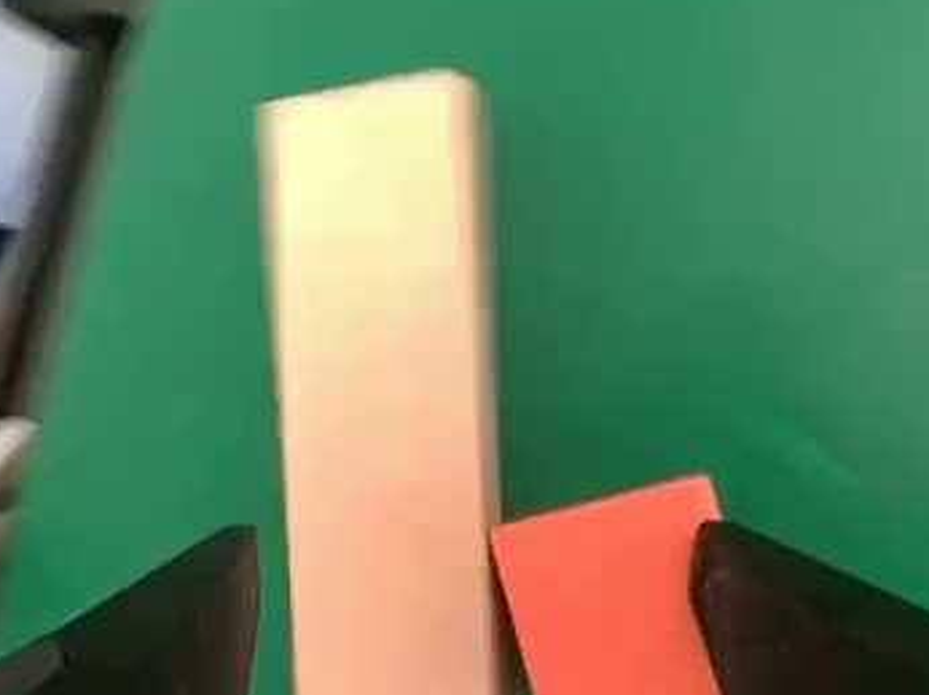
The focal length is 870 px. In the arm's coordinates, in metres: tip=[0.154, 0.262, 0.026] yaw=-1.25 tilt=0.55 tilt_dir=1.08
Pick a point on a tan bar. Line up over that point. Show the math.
Tan bar: pixel (374, 460)
Spot straight below the gripper: (489, 551)
Error right in the image ≈ -0.017 m
Error up in the image ≈ 0.012 m
Image right, in the arm's axes = (cos(yaw), sin(yaw)) = (cos(-1.25), sin(-1.25)) = (0.315, -0.949)
Image up, in the arm's axes = (-sin(yaw), cos(yaw)) = (0.949, 0.315)
Move = error right × image right + error up × image up = -0.017 × (0.315, -0.949) + 0.012 × (0.949, 0.315) = (0.006, 0.020) m
New position = tip + move = (0.154, 0.262) + (0.006, 0.020) = (0.160, 0.282) m
Length of the move = √(0.006² + 0.020²) = 0.021 m
Lined up to begin with (within 0.02 m)? 0.021 ≥ 0.02, so no
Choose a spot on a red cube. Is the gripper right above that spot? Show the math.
Red cube: pixel (608, 613)
Spot straight below the gripper: (489, 551)
Error right in the image ≈ 0.014 m
Error up in the image ≈ -0.008 m
Image right, in the arm's axes = (cos(yaw), sin(yaw)) = (cos(-1.25), sin(-1.25)) = (0.315, -0.949)
Image up, in the arm's axes = (-sin(yaw), cos(yaw)) = (0.949, 0.315)
Move = error right × image right + error up × image up = 0.014 × (0.315, -0.949) + (-0.008) × (0.949, 0.315) = (-0.003, -0.016) m
New position = tip + move = (0.154, 0.262) + (-0.003, -0.016) = (0.151, 0.246) m
Length of the move = √((-0.003)² + (-0.016)²) = 0.016 m
Lined up (within 0.02 m)? 0.016 < 0.02, so yes
